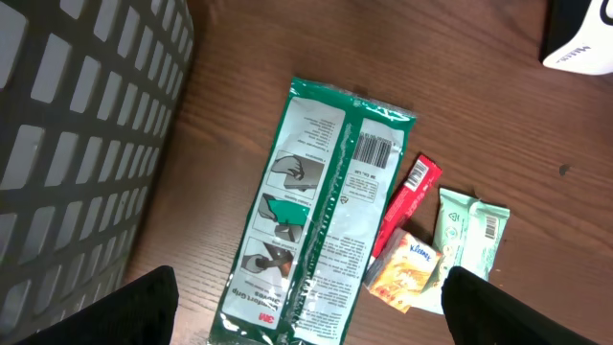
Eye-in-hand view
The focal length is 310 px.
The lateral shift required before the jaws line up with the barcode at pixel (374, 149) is 2.7 in right.
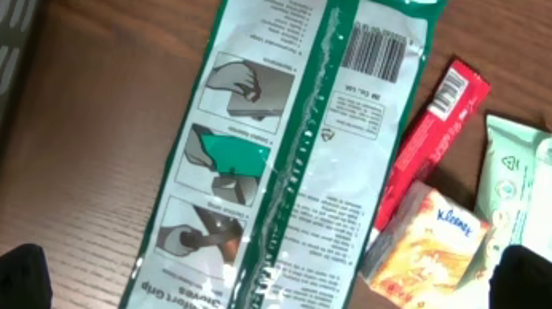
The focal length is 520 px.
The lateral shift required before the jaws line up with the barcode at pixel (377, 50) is 2.7 in right.
